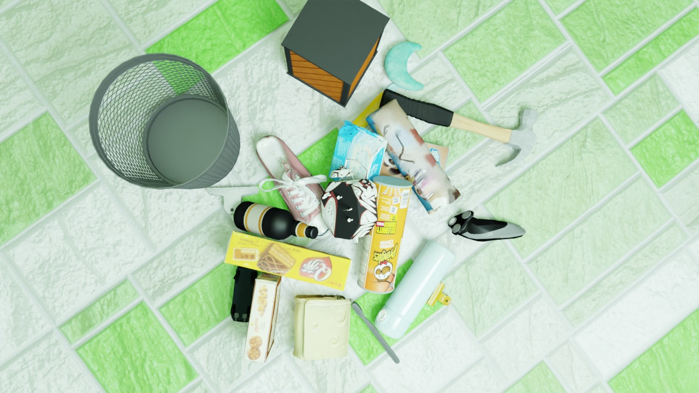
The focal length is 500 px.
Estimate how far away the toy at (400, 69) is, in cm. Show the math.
Edge pixels: (405, 40), (405, 89)
Real size parallel to the image plane ≈ 10.2 cm
Size in pixels = 89 − 40 = 49 px
Distance from the camera = focal length × real size ÷ size in pixels = 500 × 10.2 ÷ 49 = 104.1 cm
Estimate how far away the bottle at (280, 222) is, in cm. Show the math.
Edge pixels: (233, 212), (318, 233)
Real size parallel to the image plane ≈ 16.4 cm
Size in pixels = √((318 − 233)² + (233 − 212)²) = 88 px
Distance from the camera = focal length × real size ÷ size in pixels = 500 × 16.4 ÷ 88 = 93.2 cm
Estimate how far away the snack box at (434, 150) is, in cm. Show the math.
Edge pixels: (381, 166), (447, 154)
Real size parallel to the image plane ≈ 13.9 cm
Size in pixels = √((447 − 381)² + (166 − 154)²) = 67 px
Distance from the camera = focal length × real size ÷ size in pixels = 500 × 13.9 ÷ 67 = 103.7 cm
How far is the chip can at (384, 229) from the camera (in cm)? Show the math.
Edge pixels: (393, 177), (373, 292)
Real size parallel to the image plane ≈ 22.6 cm
Size in pixels = √((393 − 373)² + (292 − 177)²) = 117 px
Distance from the camera = focal length × real size ÷ size in pixels = 500 × 22.6 ÷ 117 = 96.6 cm
